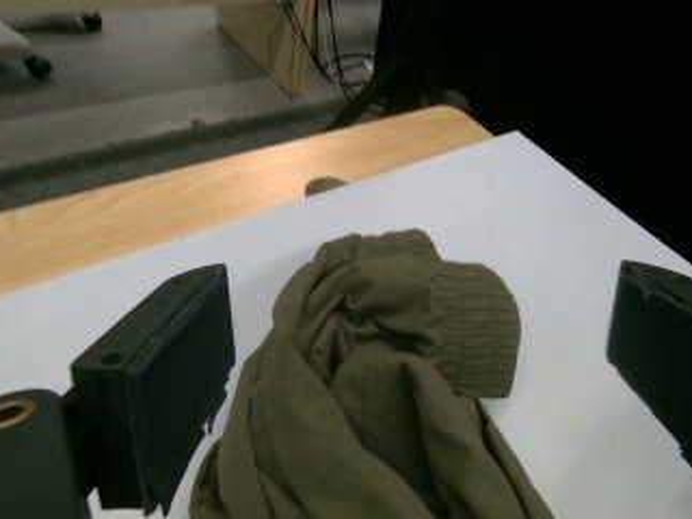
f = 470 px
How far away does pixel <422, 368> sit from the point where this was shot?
Approx. 19.0 centimetres.

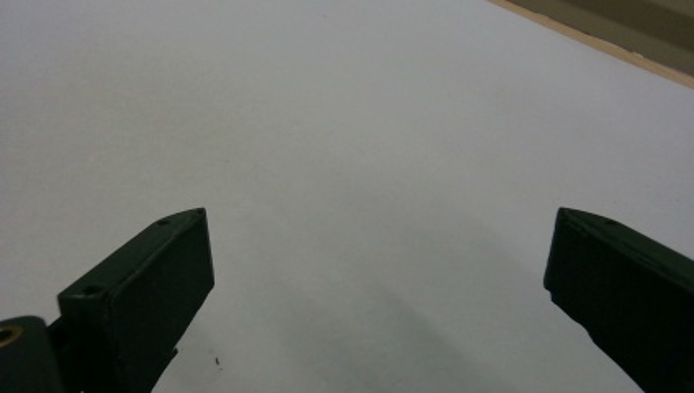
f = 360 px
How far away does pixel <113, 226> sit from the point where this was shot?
Approx. 13.8 centimetres.

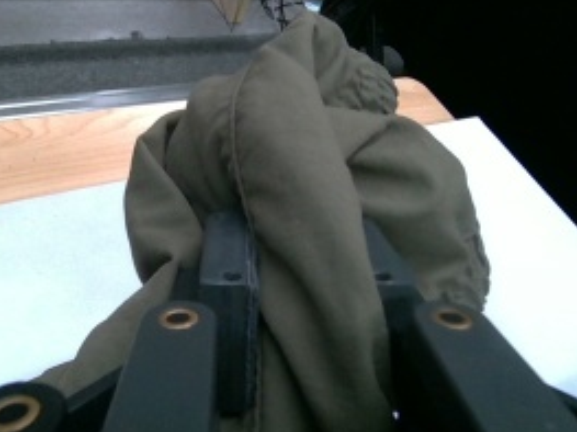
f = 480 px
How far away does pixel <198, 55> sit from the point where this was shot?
Approx. 147.3 centimetres.

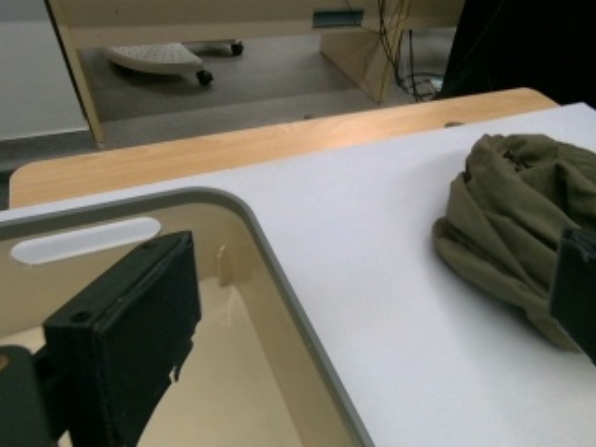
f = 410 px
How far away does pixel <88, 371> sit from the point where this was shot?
Approx. 6.2 centimetres.

